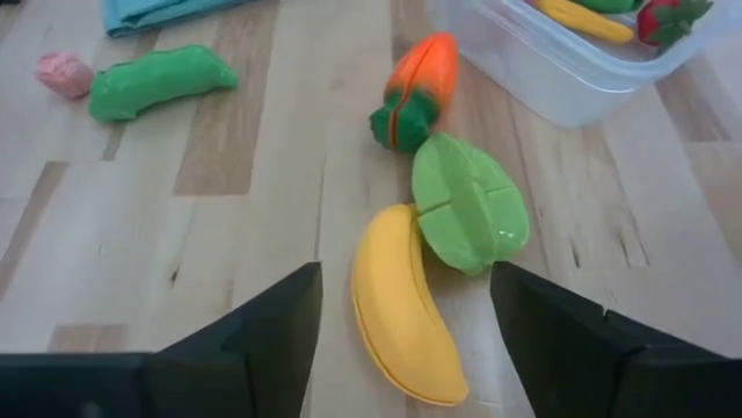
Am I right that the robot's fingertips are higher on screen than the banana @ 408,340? yes
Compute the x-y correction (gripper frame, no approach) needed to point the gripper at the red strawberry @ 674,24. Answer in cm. right 18.4cm, up 8.3cm
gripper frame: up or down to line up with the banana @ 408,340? down
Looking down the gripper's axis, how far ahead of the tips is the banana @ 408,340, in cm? 3.1cm
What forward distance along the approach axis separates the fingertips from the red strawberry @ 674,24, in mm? 173mm
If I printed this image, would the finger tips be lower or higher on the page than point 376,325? higher
